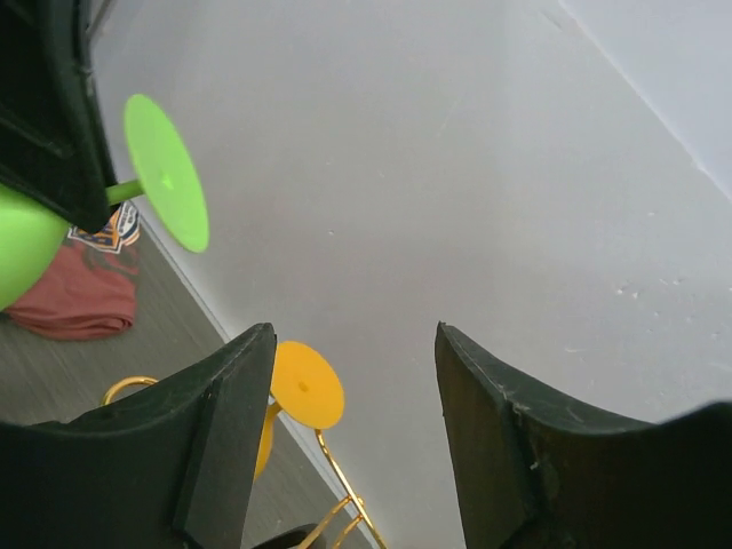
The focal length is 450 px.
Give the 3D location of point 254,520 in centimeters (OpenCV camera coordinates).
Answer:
(-12.4, 28.3, 52.3)

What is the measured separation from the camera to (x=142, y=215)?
712mm

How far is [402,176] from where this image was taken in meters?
0.534

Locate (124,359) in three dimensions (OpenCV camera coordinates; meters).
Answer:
(-0.281, 0.095, 0.531)

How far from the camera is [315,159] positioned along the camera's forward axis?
57.6 centimetres

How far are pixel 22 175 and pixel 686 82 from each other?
1.680 ft

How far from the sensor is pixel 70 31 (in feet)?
0.562

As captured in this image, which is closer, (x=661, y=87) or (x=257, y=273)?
(x=661, y=87)

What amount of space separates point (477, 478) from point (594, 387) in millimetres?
461

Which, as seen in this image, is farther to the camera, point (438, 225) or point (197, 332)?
point (197, 332)

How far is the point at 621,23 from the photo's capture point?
0.419m

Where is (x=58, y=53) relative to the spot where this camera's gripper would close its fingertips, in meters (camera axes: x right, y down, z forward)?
(-0.109, -0.102, 0.015)

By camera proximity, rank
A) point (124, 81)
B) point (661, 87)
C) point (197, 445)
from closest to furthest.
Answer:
point (197, 445) < point (661, 87) < point (124, 81)

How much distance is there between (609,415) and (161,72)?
0.737 metres

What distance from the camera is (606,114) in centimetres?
43.8

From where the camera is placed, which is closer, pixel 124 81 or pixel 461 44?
pixel 461 44

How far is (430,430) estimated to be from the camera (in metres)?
0.583

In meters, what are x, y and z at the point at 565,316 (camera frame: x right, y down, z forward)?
(0.225, 0.040, 0.489)

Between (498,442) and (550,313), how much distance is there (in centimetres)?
45.1

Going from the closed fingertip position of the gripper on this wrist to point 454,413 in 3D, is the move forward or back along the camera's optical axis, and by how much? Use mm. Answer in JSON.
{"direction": "back", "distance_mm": 28}

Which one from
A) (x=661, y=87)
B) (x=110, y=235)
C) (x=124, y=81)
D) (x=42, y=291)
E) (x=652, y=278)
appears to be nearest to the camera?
(x=661, y=87)

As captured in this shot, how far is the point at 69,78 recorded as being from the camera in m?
0.174

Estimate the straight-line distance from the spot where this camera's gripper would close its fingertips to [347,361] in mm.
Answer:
476

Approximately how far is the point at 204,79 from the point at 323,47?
0.621ft

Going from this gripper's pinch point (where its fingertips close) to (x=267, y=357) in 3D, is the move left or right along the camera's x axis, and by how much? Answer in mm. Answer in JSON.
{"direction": "left", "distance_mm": 26}

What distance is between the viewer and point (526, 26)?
1.480 feet

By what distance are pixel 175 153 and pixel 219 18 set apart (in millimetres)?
472
